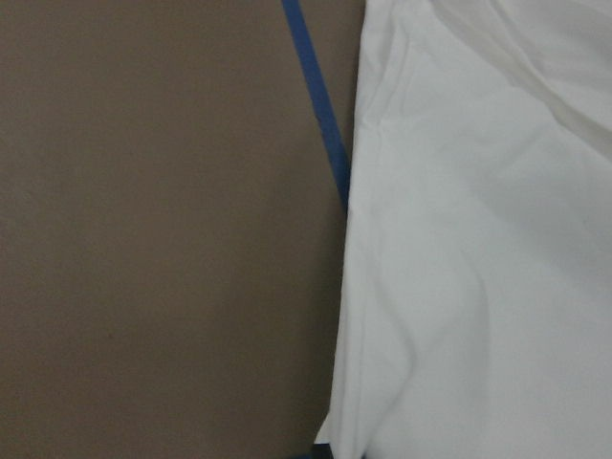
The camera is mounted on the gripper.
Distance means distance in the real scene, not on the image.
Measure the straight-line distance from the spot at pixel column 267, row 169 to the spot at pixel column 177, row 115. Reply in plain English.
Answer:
Between the spot at pixel column 267, row 169 and the spot at pixel column 177, row 115, the distance is 6.5 cm.
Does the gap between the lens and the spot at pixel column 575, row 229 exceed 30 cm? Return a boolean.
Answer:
false
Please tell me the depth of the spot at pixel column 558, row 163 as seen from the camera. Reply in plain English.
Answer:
The camera sees the spot at pixel column 558, row 163 at a depth of 23.3 cm.
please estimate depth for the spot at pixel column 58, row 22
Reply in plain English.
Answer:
Relative to the camera, the spot at pixel column 58, row 22 sits at a depth of 28.5 cm.
